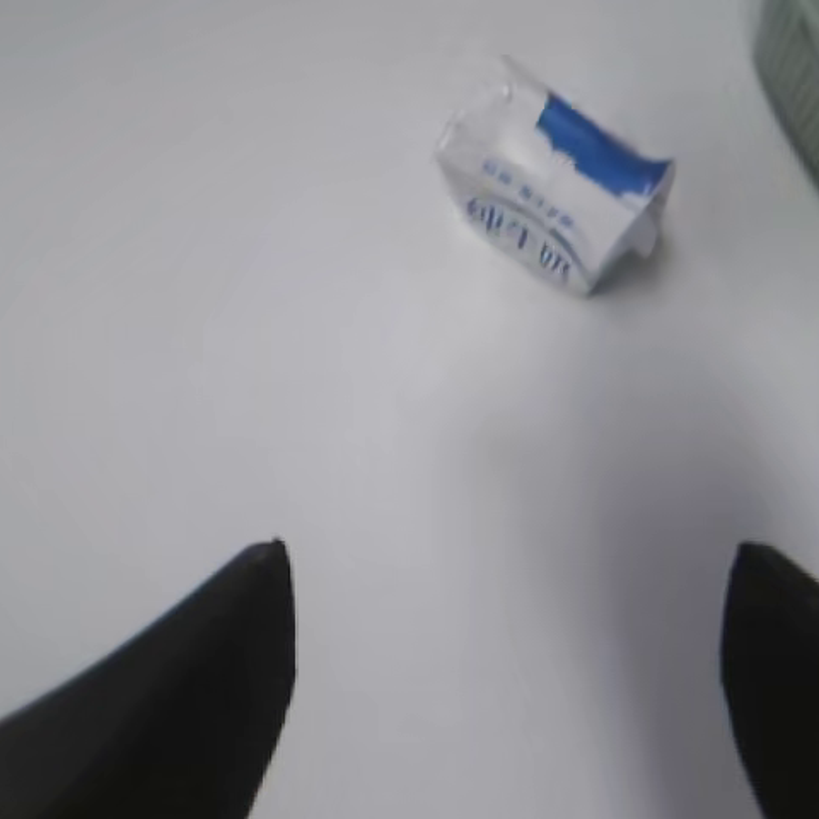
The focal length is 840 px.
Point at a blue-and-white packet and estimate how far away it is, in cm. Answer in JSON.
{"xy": [553, 176], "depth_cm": 24.7}
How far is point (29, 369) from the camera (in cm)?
35.9
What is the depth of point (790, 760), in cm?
9.7
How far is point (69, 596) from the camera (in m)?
0.358
